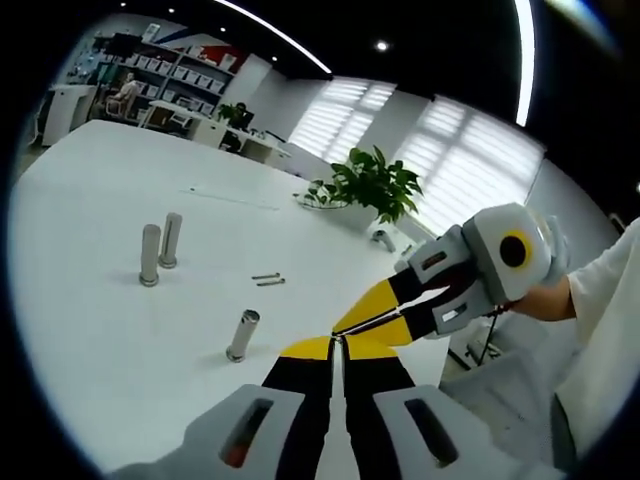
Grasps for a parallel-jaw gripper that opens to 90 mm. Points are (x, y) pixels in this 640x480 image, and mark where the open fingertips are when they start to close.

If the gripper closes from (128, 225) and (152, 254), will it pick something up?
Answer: No

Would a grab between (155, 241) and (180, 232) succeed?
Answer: Yes

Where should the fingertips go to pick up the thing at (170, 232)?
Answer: [[150, 232], [190, 245]]

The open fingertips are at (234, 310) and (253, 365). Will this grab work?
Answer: Yes

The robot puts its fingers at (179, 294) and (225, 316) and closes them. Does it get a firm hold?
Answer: No

